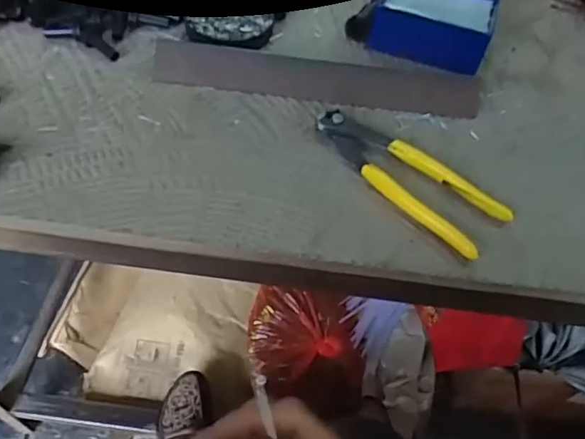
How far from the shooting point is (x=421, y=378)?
1125mm

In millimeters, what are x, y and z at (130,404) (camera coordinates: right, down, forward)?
(-299, 342, 962)

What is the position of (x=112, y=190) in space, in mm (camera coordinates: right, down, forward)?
(-132, -21, 381)

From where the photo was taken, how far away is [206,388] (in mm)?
906

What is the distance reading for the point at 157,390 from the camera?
0.986 m

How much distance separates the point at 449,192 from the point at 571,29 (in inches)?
12.63

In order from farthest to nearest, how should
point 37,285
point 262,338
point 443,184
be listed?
point 37,285
point 262,338
point 443,184

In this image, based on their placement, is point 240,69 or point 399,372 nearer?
point 240,69

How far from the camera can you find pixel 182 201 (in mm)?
382

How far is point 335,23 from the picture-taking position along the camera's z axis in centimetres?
54.3

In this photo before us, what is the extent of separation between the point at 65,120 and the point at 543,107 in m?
0.420

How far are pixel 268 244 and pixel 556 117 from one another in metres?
0.298

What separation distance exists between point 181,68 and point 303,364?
0.684 metres

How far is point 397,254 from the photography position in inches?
14.52

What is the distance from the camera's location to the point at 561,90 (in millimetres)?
499

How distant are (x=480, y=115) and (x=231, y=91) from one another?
0.739 feet

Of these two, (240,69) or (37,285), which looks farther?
(37,285)

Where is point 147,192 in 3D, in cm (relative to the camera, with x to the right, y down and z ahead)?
(-10.7, -2.0, 38.5)

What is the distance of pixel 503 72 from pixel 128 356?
2.732ft

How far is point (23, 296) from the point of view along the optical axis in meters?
1.221

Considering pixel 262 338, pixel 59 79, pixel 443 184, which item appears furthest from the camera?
pixel 262 338

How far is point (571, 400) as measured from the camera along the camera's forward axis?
1.007 m

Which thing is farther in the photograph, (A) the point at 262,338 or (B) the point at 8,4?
(A) the point at 262,338
